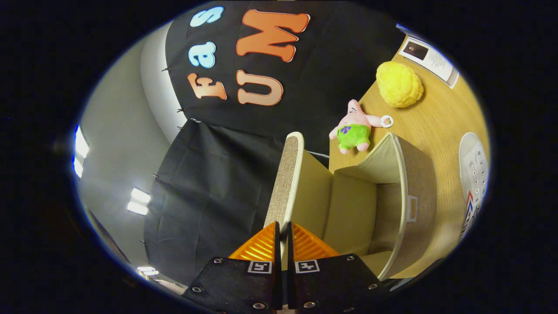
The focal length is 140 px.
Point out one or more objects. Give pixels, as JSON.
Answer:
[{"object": "table", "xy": [436, 122]}, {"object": "lid", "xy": [285, 183]}, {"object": "box", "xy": [418, 192]}]

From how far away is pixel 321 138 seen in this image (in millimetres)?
1072

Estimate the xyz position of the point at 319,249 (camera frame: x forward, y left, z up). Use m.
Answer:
(0.087, -0.028, -0.075)

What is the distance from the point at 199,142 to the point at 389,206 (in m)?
1.31

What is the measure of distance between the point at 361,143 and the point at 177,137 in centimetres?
144.7

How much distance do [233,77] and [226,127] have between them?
1.988 feet

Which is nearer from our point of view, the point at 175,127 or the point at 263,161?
the point at 263,161

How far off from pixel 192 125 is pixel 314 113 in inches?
45.64

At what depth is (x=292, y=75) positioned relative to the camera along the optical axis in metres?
0.64

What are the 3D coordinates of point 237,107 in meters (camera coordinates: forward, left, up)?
(0.984, 0.344, 0.487)

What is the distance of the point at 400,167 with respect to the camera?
5.23 inches

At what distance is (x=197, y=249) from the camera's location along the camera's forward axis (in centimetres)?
65.7

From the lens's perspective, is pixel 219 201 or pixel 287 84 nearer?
pixel 287 84

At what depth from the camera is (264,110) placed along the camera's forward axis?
0.95m

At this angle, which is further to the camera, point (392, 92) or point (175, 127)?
point (175, 127)

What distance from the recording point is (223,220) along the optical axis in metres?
0.80

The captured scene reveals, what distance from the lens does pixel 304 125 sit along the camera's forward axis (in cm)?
99.7

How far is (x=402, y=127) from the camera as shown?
0.30 meters
